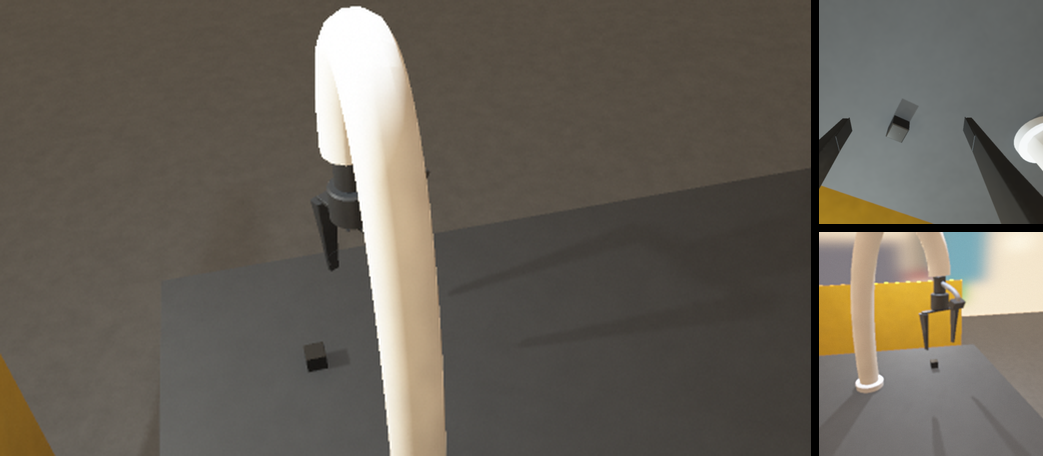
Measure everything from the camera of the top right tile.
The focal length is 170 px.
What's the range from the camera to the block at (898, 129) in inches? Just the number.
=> 10.7
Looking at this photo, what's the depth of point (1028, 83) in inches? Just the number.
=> 11.2
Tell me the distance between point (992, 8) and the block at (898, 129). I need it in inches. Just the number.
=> 8.3
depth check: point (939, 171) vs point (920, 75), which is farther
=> point (939, 171)
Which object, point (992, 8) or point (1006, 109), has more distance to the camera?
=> point (1006, 109)
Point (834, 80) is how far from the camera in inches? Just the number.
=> 10.1
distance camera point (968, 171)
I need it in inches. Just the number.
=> 14.3
